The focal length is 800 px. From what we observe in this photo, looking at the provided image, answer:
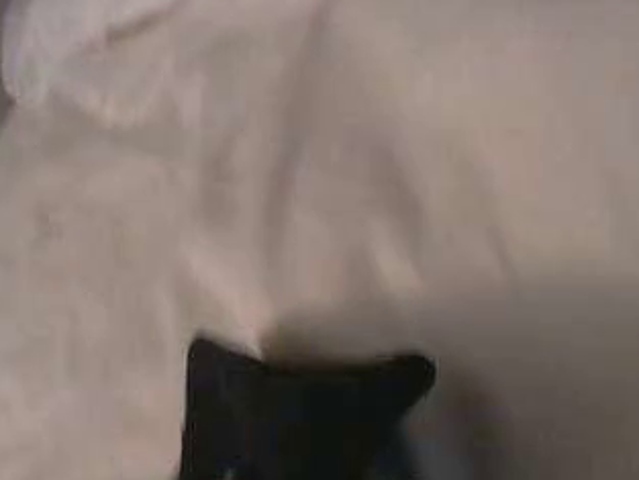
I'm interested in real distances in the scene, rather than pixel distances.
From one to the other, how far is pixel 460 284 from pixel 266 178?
5.60 inches

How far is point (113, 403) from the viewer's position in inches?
16.32

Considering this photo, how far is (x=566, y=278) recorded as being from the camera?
0.229m

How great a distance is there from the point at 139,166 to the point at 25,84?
3.036 feet

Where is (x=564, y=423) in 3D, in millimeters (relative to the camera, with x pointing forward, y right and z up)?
(214, 65, -49)

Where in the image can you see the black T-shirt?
(309, 403)

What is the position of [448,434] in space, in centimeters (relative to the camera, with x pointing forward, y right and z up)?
(24.5, 3.9, -6.0)

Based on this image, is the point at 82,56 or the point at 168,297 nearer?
the point at 168,297

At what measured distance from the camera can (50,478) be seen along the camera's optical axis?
17.30 inches

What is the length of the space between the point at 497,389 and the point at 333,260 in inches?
3.74

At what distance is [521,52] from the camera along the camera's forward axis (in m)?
0.281

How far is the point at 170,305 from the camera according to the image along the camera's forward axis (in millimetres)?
392

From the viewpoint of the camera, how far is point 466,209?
269 millimetres

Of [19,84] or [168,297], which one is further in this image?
[19,84]

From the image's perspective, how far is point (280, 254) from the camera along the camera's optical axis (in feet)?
1.101

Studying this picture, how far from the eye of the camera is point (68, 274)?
585 mm

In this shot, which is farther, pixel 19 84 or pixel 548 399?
pixel 19 84

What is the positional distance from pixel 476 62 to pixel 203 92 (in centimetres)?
28.5
